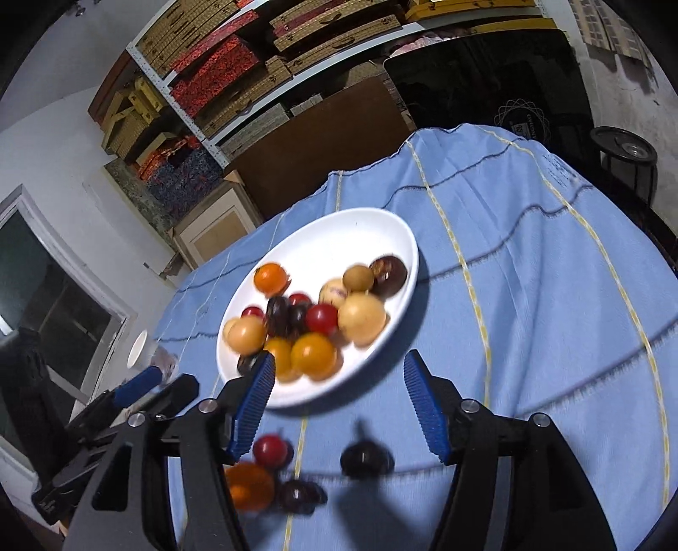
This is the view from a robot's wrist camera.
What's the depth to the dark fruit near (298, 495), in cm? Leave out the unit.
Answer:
13.9
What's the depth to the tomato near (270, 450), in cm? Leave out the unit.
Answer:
17.4
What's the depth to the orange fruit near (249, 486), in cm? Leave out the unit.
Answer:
14.4
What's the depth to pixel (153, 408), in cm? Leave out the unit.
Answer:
11.0
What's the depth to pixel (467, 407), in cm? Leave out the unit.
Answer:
7.2
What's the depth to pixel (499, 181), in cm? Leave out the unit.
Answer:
25.5
